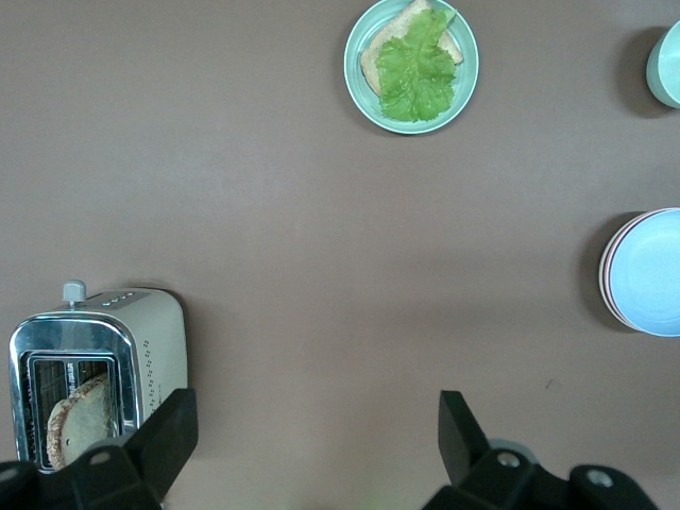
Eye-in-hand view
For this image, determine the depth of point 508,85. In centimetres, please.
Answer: Roughly 62.2 cm.
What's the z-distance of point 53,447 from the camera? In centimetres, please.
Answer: About 45.6 cm from the camera.
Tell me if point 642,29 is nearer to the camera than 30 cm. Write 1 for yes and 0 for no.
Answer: 0
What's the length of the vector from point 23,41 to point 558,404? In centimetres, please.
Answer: That's roughly 100.8 cm.
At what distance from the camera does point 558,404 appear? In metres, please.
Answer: About 0.691 m from the camera.
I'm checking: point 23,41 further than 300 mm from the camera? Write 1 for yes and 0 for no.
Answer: 1
